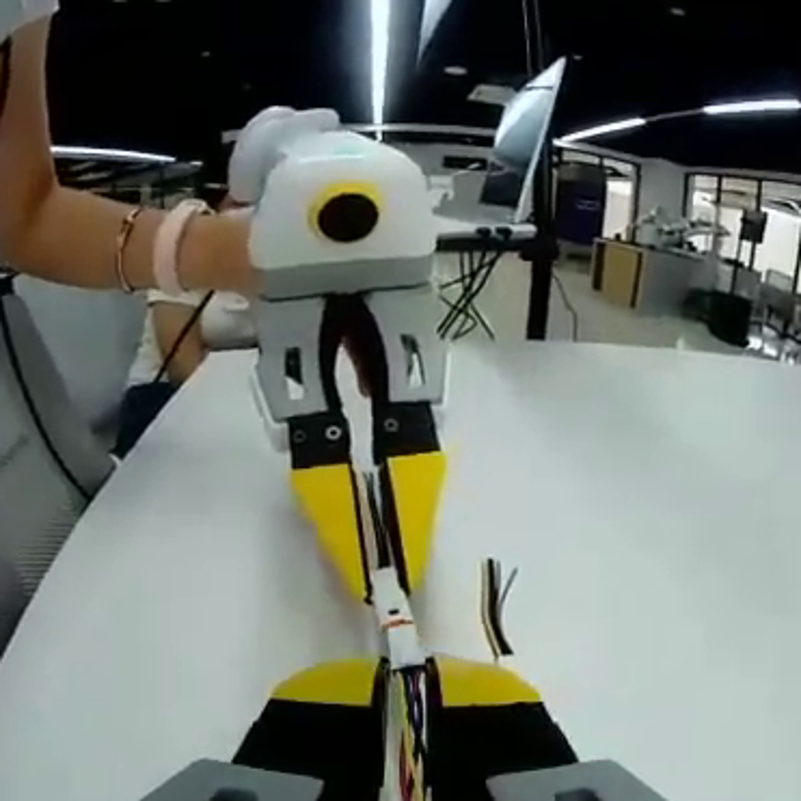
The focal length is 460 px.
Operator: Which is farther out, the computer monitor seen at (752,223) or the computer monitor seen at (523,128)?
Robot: Looks like the computer monitor seen at (752,223).
